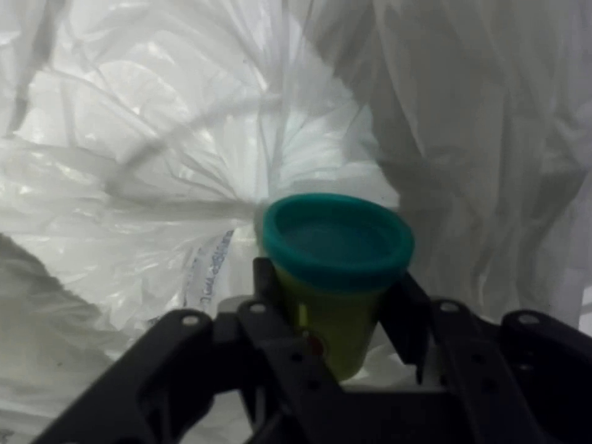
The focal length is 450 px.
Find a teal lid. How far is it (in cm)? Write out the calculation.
Position in the image: (338, 240)
Edges: (262, 237), (413, 248)
Size in pixels = √((413 − 262)² + (248 − 237)²) = 151 px
Real size ≈ 4.8 cm
Depth = focal length × real size / size in pixels = 450 × 4.8 / 151 = 14.3 cm
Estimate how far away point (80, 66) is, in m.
0.172
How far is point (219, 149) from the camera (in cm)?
18.3
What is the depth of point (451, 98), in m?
0.167
